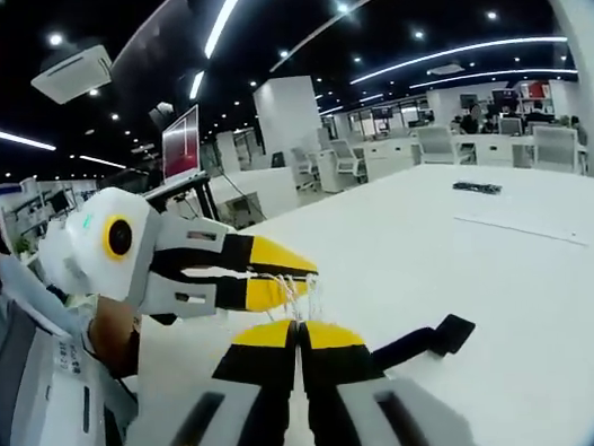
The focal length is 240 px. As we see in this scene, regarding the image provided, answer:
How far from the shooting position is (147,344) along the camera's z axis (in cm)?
23.1

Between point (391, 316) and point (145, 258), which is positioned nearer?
point (145, 258)

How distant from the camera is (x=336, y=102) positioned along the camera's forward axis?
5693 mm

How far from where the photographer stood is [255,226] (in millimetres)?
633

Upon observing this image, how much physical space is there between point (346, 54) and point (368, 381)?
5.532 meters

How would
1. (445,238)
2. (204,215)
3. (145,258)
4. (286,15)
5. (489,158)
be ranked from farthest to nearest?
1. (286,15)
2. (489,158)
3. (204,215)
4. (445,238)
5. (145,258)

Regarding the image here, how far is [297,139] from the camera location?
508.1 cm

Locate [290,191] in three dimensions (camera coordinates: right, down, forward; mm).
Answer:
(-71, -329, 2468)

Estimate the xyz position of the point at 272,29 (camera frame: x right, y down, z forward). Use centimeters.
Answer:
(-40.3, -309.5, 288.9)

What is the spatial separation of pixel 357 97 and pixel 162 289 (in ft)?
22.174

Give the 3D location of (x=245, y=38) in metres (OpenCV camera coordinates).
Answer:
(-0.870, -3.060, 3.035)

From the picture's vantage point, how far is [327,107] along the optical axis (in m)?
5.736

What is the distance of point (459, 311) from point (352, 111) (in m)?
6.454

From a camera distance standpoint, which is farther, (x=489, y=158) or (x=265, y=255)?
(x=489, y=158)

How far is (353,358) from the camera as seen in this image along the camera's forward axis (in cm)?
8.1

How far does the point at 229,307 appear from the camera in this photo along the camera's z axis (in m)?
0.154

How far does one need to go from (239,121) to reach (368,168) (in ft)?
13.645

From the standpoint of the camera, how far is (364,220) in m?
0.491

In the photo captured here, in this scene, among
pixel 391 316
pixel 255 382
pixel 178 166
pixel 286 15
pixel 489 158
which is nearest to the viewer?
pixel 255 382

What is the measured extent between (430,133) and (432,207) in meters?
2.265

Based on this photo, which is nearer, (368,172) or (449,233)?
(449,233)

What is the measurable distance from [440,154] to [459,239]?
2.344m

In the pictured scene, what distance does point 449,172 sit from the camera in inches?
28.50
